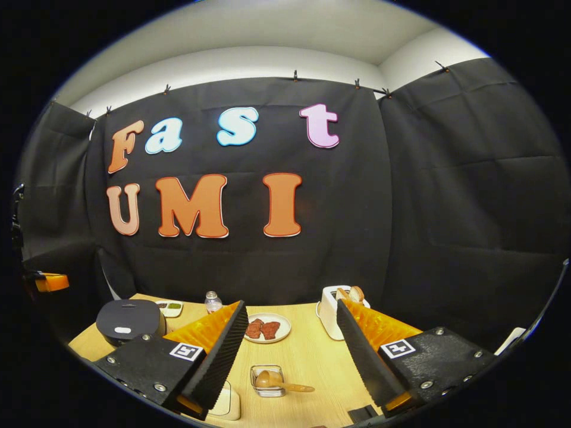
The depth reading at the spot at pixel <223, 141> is 79.9 cm.
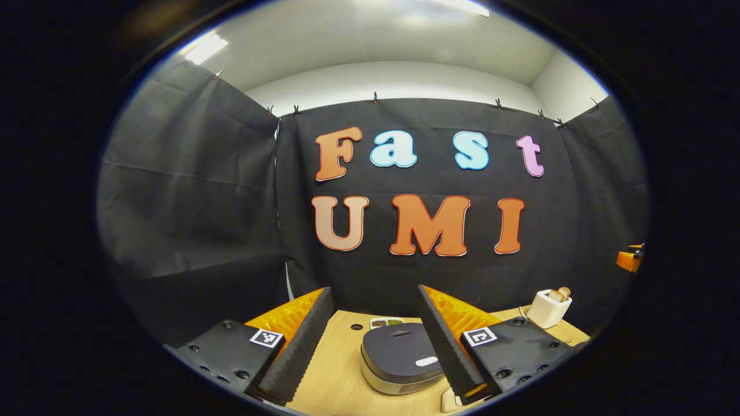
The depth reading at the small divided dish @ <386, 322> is 71.8 cm.
